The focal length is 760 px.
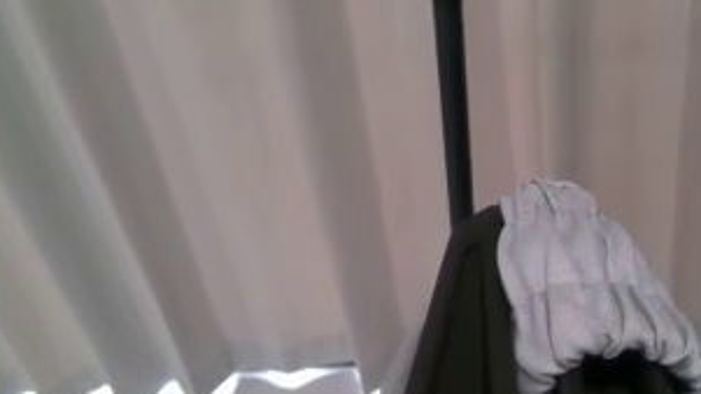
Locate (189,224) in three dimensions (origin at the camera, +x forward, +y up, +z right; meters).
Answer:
(1.492, -0.058, -0.306)

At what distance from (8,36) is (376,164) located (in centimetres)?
61.8

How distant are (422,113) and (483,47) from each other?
152 millimetres

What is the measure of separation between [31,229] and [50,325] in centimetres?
25.3

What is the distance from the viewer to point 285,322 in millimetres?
1595

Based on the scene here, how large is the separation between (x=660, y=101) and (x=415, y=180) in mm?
444

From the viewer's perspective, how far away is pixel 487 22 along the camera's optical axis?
121.1 cm

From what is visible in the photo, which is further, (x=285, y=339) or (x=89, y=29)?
(x=285, y=339)

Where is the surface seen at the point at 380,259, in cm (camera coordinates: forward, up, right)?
(149.3, -12.7, 5.5)

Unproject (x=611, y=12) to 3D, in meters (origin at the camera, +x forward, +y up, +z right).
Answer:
(1.163, 0.283, 0.398)

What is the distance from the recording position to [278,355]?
1.643m

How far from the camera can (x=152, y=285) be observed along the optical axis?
1496 mm

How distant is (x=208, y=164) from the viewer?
4.637 ft

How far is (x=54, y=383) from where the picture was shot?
166.0cm

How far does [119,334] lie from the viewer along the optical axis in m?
1.589

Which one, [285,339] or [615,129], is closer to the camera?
[615,129]

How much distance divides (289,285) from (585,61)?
28.04 inches

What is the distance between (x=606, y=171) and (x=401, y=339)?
21.47 inches

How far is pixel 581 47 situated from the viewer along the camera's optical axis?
3.916ft

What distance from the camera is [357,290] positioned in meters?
1.503
